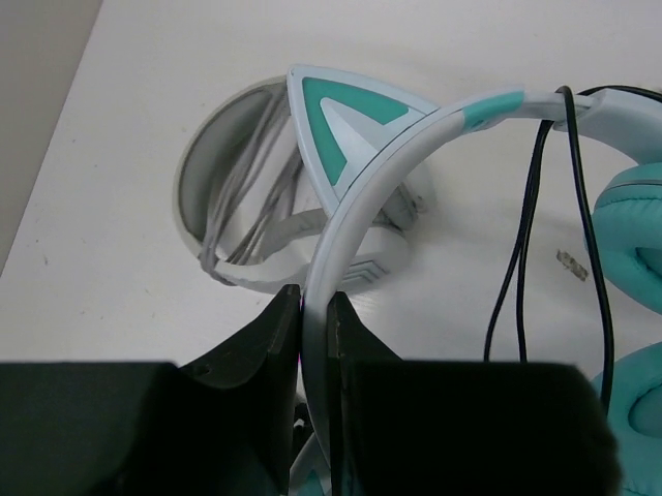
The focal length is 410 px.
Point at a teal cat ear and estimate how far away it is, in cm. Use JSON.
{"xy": [348, 114], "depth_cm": 13.8}
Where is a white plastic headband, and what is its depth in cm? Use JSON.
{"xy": [622, 119], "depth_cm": 14.3}
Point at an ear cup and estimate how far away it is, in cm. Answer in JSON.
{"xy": [628, 207], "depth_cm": 15.1}
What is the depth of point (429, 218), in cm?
36.4
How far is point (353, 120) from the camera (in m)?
0.139
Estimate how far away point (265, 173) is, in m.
0.391
